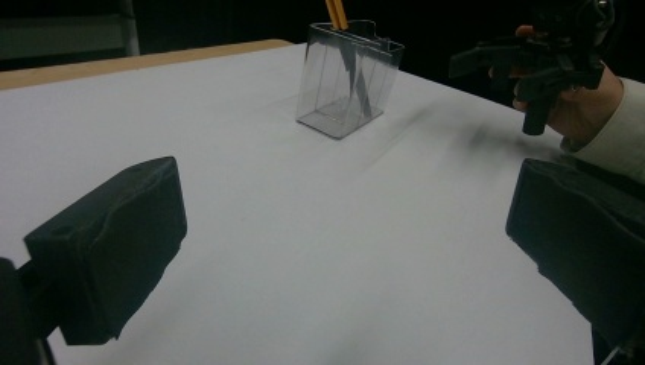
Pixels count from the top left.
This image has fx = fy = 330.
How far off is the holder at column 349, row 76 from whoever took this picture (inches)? 12.8 inches
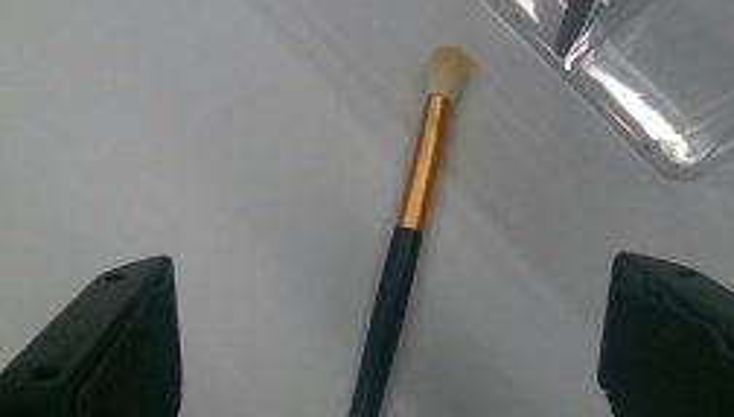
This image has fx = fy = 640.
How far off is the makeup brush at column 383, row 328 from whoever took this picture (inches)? 6.2 inches
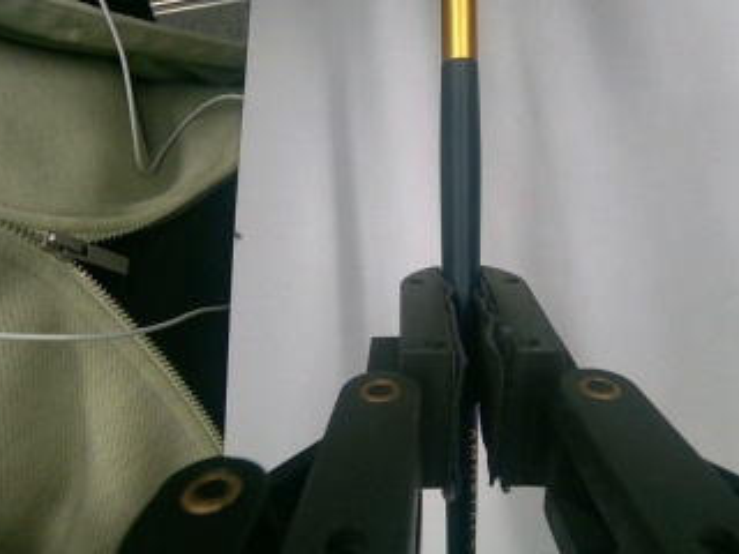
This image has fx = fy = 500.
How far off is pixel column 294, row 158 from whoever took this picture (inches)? 8.1 inches
